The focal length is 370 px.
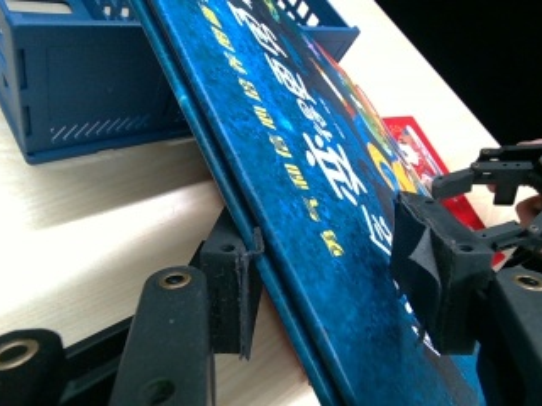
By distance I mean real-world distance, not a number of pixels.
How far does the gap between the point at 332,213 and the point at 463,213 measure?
0.301 metres

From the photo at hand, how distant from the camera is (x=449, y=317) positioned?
0.075 meters

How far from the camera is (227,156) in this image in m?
0.087

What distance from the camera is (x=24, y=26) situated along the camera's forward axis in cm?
16.2

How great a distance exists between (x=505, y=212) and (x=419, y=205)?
0.435 meters

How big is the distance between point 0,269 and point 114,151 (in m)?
0.099

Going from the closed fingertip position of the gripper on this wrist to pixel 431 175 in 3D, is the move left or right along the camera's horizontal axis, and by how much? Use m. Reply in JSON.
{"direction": "right", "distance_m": 0.138}

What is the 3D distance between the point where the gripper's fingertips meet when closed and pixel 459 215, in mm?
298

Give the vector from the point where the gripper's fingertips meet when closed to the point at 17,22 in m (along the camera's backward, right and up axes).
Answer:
(-0.049, -0.125, 0.082)

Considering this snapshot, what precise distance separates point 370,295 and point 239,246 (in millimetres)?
40

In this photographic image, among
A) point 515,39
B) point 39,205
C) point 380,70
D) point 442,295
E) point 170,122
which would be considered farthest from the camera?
point 515,39

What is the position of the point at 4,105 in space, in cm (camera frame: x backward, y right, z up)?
(-23.6, -16.3, 6.0)

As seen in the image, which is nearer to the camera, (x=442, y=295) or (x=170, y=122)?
(x=442, y=295)

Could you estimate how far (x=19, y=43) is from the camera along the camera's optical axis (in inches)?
6.57

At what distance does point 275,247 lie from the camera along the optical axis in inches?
3.15

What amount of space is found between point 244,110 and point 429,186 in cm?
27.8

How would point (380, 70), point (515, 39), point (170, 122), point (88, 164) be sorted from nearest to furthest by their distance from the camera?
1. point (88, 164)
2. point (170, 122)
3. point (380, 70)
4. point (515, 39)

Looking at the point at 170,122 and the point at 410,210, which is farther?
the point at 170,122

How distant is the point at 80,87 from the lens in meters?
0.205

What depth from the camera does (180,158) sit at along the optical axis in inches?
10.97

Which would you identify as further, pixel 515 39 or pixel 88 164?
pixel 515 39

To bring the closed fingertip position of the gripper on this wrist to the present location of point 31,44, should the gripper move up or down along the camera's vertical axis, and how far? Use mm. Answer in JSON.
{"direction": "up", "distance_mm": 77}

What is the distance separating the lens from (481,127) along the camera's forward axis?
54.8cm

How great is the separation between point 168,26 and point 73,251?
0.159 meters

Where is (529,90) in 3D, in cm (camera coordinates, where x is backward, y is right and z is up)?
(-84.5, 63.1, 27.6)

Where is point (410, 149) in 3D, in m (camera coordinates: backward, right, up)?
(-0.357, 0.140, 0.053)

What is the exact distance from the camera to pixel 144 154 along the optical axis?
26.7cm
